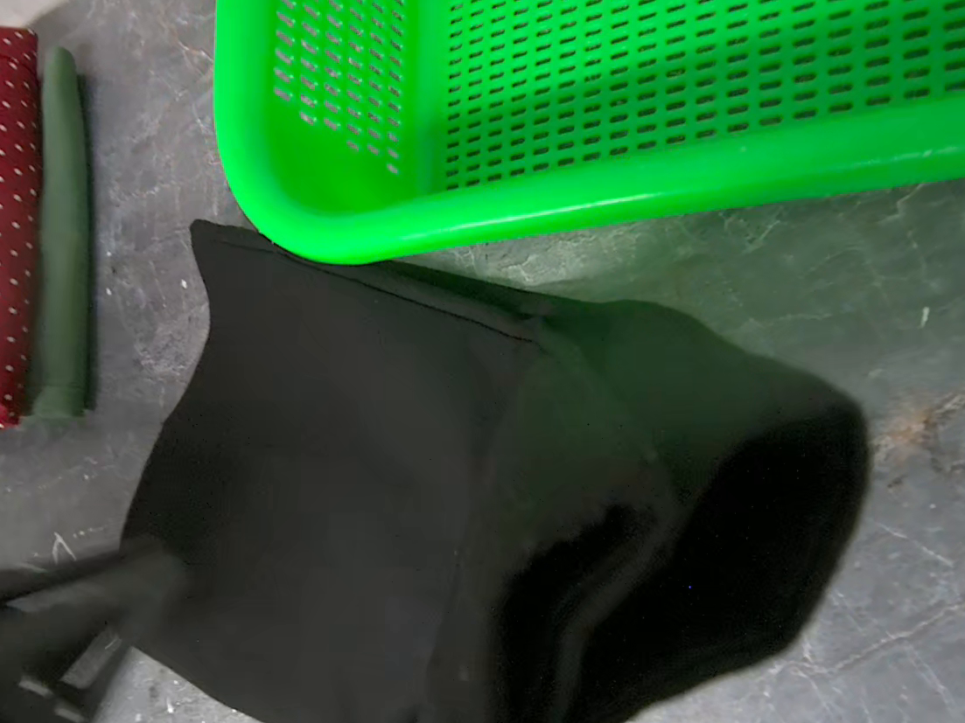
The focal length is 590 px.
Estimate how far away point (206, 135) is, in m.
0.362
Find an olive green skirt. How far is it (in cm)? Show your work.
Position in the image: (62, 243)
Edges: (57, 421), (77, 71)
Span in the image = sqrt((77 - 57)^2 + (421 - 71)^2) = 351 px
Actual span: about 23.2 cm
Depth = focal length * actual span / span in the image = 590 * 23.2 / 351 = 39.0 cm
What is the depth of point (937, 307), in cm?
20.6
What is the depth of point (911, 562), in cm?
20.4
